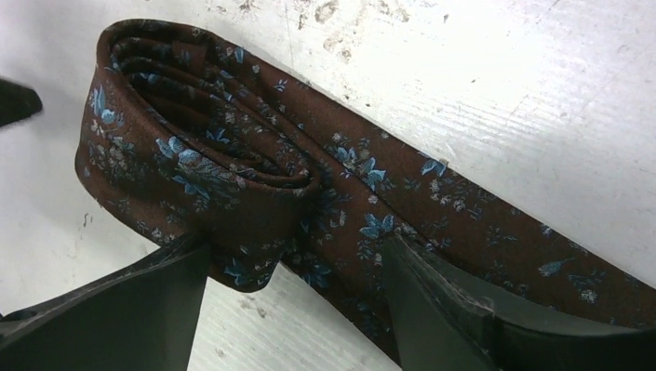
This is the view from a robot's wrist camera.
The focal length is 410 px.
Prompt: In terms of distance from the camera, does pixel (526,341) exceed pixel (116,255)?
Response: No

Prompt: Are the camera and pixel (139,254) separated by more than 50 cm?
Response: No

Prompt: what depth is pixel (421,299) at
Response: About 10.8 cm

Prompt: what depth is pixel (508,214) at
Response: About 13.9 cm

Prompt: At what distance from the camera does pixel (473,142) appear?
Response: About 14.6 cm

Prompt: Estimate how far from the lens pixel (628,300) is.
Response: About 12.8 cm

